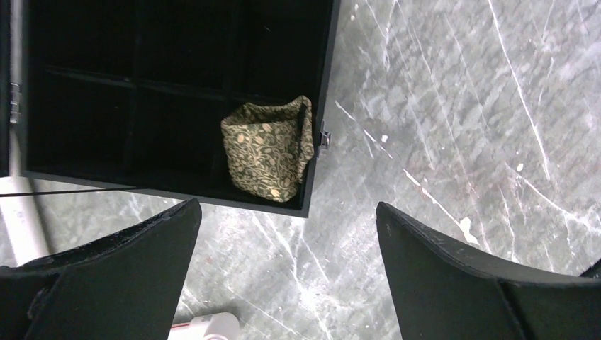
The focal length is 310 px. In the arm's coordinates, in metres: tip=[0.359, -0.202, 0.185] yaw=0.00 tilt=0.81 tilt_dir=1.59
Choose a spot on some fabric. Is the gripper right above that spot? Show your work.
Fabric: at (268, 131)
Going straight down, the gripper lands at: (296, 182)
Offset right in the picture ≈ -0.021 m
Offset up in the picture ≈ 0.041 m
Picture right, in the arm's axes = (cos(yaw), sin(yaw)) = (cos(0.00), sin(0.00)) = (1.000, 0.000)
Picture up, in the arm's axes = (-sin(yaw), cos(yaw)) = (0.000, 1.000)
Move = offset right · picture right + offset up · picture up = -0.021 · (1.000, 0.000) + 0.041 · (0.000, 1.000) = (-0.021, 0.041) m
Goal = tip + move = (0.359, -0.202) + (-0.021, 0.041) = (0.338, -0.161) m
Distance to move = √((-0.021)² + 0.041²) = 0.046 m
Lined up (within 0.02 m)? 0.046 ≥ 0.02, so no
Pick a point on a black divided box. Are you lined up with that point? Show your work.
Black divided box: at (142, 67)
Going straight down, the gripper lands at: (296, 182)
Offset right in the picture ≈ -0.131 m
Offset up in the picture ≈ 0.096 m
Picture right, in the arm's axes = (cos(yaw), sin(yaw)) = (cos(0.00), sin(0.00)) = (1.000, 0.000)
Picture up, in the arm's axes = (-sin(yaw), cos(yaw)) = (0.000, 1.000)
Move = offset right · picture right + offset up · picture up = -0.131 · (1.000, 0.000) + 0.096 · (0.000, 1.000) = (-0.131, 0.096) m
Goal = tip + move = (0.359, -0.202) + (-0.131, 0.096) = (0.228, -0.106) m
Distance to move = √((-0.131)² + 0.096²) = 0.162 m
Lined up (within 0.02 m)? 0.162 ≥ 0.02, so no
